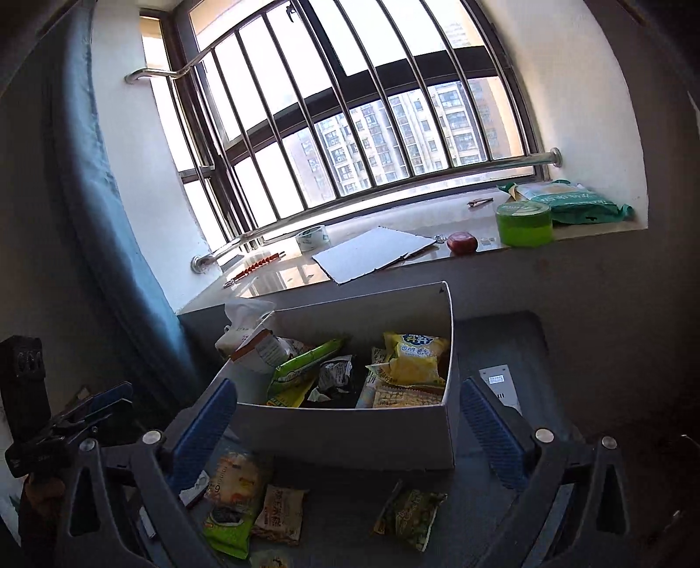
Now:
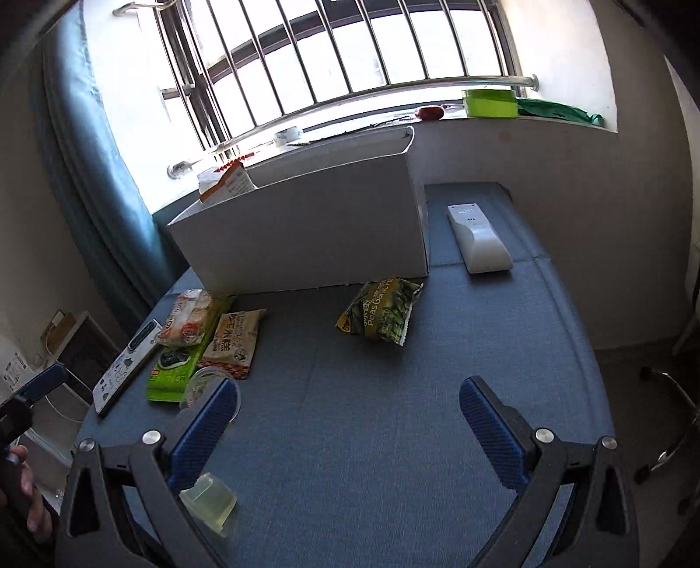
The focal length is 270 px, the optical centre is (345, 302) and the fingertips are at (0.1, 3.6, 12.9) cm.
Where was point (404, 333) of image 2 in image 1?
[426, 539]
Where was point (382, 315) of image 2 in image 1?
[410, 531]
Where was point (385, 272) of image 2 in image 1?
[415, 467]
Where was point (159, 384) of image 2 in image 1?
[215, 536]
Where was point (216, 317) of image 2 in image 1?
[262, 486]
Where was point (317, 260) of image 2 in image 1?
[355, 457]
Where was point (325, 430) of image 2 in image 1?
out of view
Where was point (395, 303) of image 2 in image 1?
[421, 518]
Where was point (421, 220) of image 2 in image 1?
[450, 428]
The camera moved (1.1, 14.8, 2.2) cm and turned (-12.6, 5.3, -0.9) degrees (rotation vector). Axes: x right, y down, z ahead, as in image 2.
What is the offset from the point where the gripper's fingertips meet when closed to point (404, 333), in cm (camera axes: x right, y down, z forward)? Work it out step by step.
Same point in image 1: (426, 539)
Lens distortion: too large to triangulate
Estimated depth ~ 18.7 cm
Right of the camera = (x - centre x) * depth / focal length = (404 - 345) * 18.7 / 270 = 4.1 cm
Down from the camera = (y - centre y) * depth / focal length = (333 - 302) * 18.7 / 270 = 2.1 cm
From the fingertips = (right, down, depth) - fingertips = (4.1, 2.1, 18.7) - (0.1, 3.6, 12.9) = (4.0, -1.5, 5.8) cm
Would the fingertips close on that exact spot? no
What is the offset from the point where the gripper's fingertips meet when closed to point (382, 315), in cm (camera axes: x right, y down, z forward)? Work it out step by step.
Same point in image 1: (410, 531)
Lens distortion: too large to triangulate
Estimated depth ~ 18.6 cm
Right of the camera = (x - centre x) * depth / focal length = (382 - 345) * 18.6 / 270 = 2.5 cm
Down from the camera = (y - centre y) * depth / focal length = (315 - 302) * 18.6 / 270 = 0.9 cm
From the fingertips = (right, down, depth) - fingertips = (2.5, 0.9, 18.6) - (0.1, 3.6, 12.9) = (2.4, -2.7, 5.7) cm
Would the fingertips close on that exact spot? no
